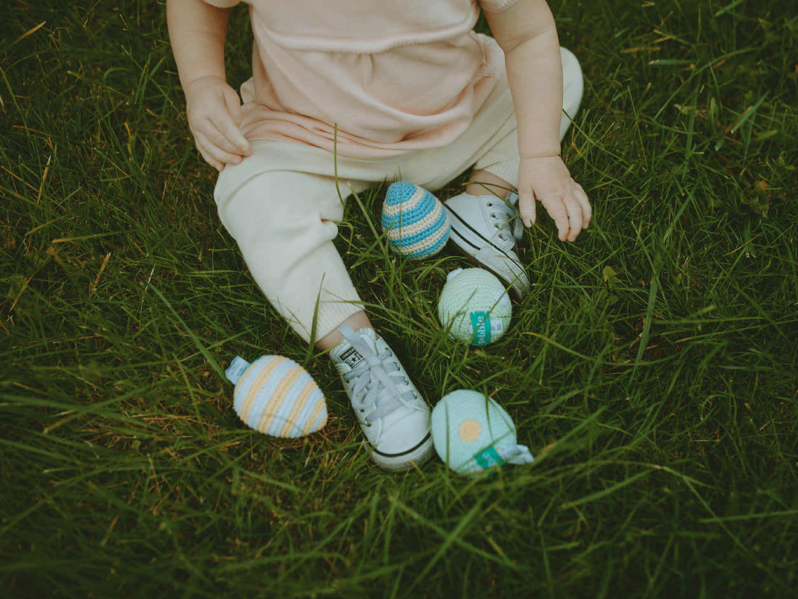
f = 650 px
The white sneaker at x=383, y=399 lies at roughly fifty-two centimetres from the camera.
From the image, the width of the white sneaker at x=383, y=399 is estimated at five centimetres.
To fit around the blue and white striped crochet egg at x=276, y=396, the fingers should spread six centimetres.
